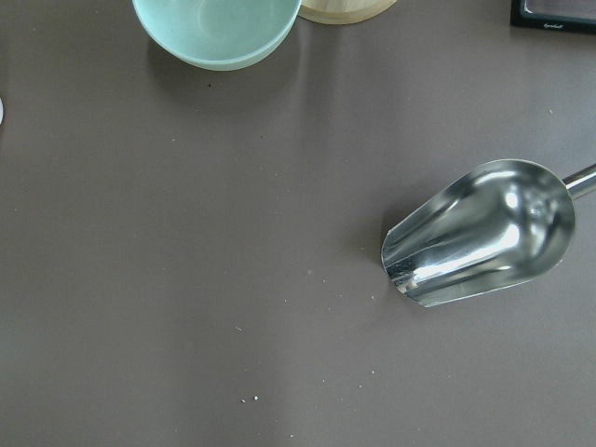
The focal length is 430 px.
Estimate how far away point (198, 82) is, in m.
0.38
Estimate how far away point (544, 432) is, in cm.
36.1
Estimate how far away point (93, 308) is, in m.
0.37
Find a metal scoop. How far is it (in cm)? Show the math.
Pixel: (499, 227)
Opposite edges: (477, 167), (507, 286)
Size in pixels = sqrt((507 - 477)^2 + (286 - 167)^2) = 123 px
Actual size ≈ 9.6 cm
Distance from the camera = focal length * actual size / size in pixels = 430 * 9.6 / 123 = 33.6 cm
